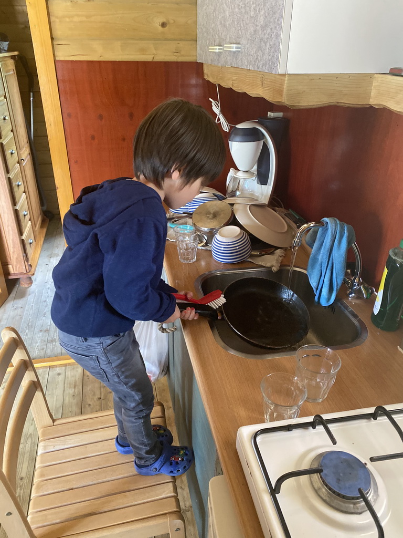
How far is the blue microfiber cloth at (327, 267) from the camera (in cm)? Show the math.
Edge pixels: (341, 221), (317, 303)
Actual span ~ 23.1 cm
Span in pixels = sqrt((341 - 317)**2 + (303 - 221)**2) = 85 px
Focal length ~ 390 px
Distance = focal length * actual span / span in pixels = 390 * 23.1 / 85 = 106.0 cm
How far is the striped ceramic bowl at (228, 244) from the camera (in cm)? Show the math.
Edge pixels: (211, 245), (251, 245)
Actual span ~ 13.3 cm
Span in pixels = 251 - 211 = 40 px
Distance = focal length * actual span / span in pixels = 390 * 13.3 / 40 = 129.7 cm
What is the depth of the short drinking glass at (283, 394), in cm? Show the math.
Edge pixels: (281, 372), (281, 420)
Actual span ~ 9.8 cm
Span in pixels = 420 - 372 = 48 px
Distance = focal length * actual span / span in pixels = 390 * 9.8 / 48 = 79.6 cm
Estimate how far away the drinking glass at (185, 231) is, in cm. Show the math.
Edge pixels: (174, 232), (194, 228)
Actual span ~ 8.0 cm
Span in pixels = sqrt((194 - 174)**2 + (232 - 228)**2) = 20 px
Distance = focal length * actual span / span in pixels = 390 * 8.0 / 20 = 156.0 cm
